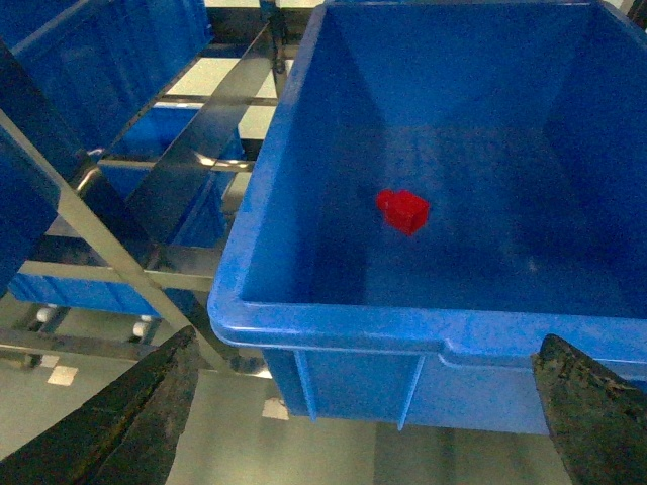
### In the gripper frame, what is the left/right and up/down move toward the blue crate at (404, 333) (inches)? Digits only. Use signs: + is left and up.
-0.9, -2.2

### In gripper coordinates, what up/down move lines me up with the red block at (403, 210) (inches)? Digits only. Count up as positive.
-4.6

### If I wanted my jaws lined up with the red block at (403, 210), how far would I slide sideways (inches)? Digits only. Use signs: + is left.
-2.6

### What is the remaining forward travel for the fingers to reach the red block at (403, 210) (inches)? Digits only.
13.3

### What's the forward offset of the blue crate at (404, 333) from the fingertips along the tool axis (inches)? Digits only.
2.6

